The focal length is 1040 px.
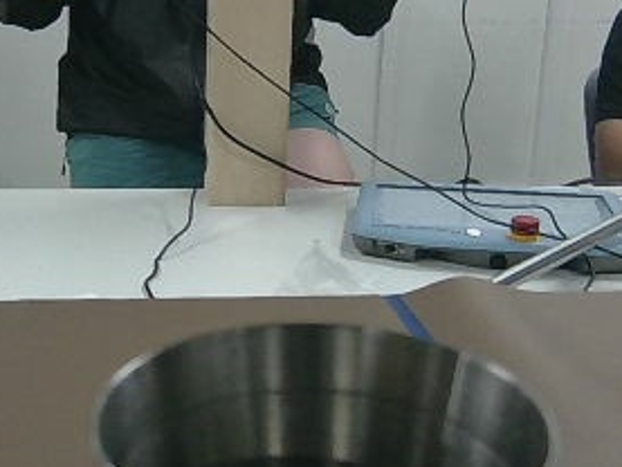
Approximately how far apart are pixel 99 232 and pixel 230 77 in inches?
9.63

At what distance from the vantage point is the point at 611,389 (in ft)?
1.834

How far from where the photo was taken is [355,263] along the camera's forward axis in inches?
42.33

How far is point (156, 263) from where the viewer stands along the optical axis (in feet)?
3.434

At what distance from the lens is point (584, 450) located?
1.624ft

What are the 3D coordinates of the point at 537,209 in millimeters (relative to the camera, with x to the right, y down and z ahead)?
(250, -27, 1185)

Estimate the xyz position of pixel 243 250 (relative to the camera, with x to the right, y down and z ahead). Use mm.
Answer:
(-72, 18, 1109)

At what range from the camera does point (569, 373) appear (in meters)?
0.578

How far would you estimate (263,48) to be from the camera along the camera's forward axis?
1.227m

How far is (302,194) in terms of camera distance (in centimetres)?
133.7

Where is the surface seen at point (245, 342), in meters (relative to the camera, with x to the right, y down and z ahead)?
(-0.014, 0.023, 0.216)

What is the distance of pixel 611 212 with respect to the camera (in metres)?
1.186

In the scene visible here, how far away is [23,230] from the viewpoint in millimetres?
1136

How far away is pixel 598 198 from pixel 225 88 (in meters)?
0.456
